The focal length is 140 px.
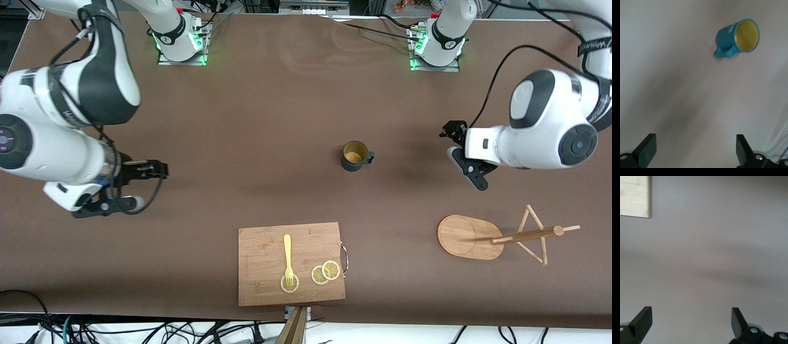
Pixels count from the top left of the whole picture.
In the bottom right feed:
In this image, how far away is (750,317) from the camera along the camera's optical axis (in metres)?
0.54

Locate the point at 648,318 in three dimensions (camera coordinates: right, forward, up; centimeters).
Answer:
(-5.8, 13.9, -6.2)

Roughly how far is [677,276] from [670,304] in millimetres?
124

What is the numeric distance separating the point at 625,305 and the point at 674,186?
472 mm

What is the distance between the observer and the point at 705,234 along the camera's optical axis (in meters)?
0.45

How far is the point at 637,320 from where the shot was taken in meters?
0.12

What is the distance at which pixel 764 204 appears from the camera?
0.42 metres

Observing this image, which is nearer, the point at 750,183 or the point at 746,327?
the point at 746,327

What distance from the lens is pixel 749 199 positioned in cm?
41.7

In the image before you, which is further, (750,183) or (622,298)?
(622,298)

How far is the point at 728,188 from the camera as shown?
0.41 meters

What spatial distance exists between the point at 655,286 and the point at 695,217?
0.940ft

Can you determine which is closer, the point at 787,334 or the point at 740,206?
the point at 787,334

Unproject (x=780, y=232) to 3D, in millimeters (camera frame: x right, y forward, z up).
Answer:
(253, 446, 90)

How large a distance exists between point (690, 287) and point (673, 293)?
0.07 meters

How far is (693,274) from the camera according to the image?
1.601ft

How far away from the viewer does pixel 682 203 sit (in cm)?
41.9
